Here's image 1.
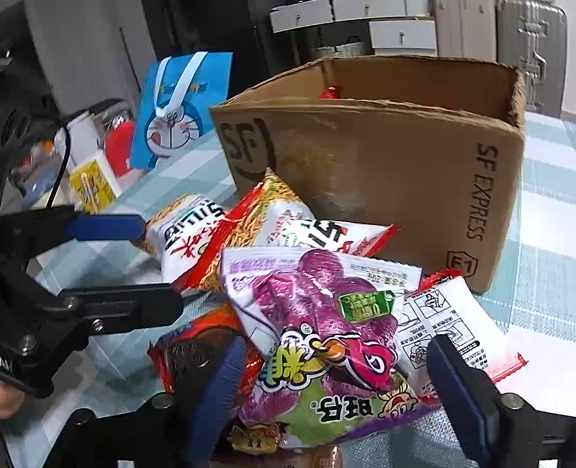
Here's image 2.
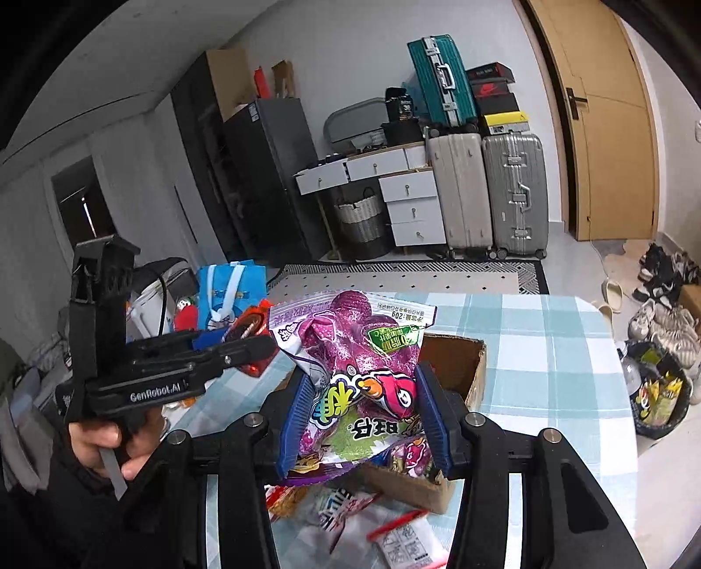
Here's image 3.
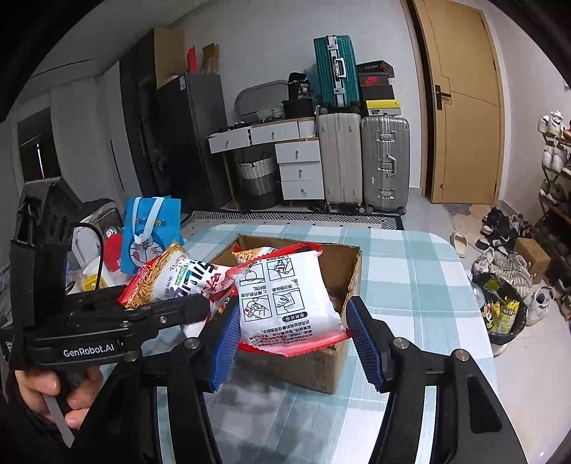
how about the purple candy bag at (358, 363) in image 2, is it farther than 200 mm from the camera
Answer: No.
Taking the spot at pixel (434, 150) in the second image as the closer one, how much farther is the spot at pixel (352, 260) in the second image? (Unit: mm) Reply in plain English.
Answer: Just about 797 mm.
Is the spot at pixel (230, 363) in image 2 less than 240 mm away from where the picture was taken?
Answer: Yes.
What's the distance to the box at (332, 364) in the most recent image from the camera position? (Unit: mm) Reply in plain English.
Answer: It's roughly 183 mm from the lens.
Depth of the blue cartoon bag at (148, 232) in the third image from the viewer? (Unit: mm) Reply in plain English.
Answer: Roughly 587 mm from the viewpoint.
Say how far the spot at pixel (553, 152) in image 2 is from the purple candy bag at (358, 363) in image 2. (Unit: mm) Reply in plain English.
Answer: roughly 2288 mm
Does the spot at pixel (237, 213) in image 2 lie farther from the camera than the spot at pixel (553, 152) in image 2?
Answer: Yes.
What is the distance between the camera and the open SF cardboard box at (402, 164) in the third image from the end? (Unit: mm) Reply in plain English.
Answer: Somewhere near 153 mm.
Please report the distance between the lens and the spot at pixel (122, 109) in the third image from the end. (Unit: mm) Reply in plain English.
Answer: The camera is 1765 mm from the spot at pixel (122, 109) in the third image from the end.
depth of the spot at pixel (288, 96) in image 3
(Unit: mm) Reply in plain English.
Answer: Estimated at 1743 mm.
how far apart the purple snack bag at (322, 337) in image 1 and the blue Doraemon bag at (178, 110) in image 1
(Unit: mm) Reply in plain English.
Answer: They're about 657 mm apart.
